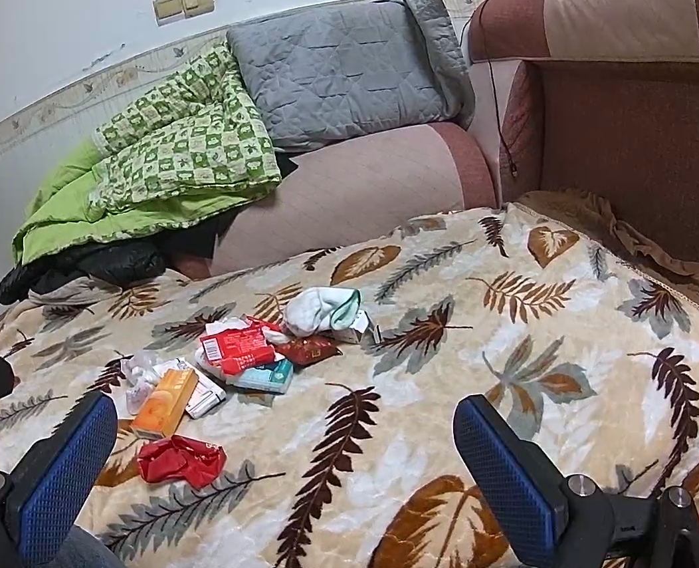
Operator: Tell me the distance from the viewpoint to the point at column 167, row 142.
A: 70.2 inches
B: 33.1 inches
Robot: B: 33.1 inches
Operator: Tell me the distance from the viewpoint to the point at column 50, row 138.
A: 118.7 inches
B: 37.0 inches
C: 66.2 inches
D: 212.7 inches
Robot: B: 37.0 inches
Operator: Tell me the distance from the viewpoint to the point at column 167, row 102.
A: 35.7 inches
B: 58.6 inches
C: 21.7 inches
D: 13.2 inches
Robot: A: 35.7 inches
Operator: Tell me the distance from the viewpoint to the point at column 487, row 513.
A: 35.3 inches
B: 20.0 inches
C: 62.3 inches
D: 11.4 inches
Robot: D: 11.4 inches
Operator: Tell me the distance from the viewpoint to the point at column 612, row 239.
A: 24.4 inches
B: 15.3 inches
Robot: A: 24.4 inches
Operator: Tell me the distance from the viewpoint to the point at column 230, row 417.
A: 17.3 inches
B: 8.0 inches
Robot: A: 17.3 inches
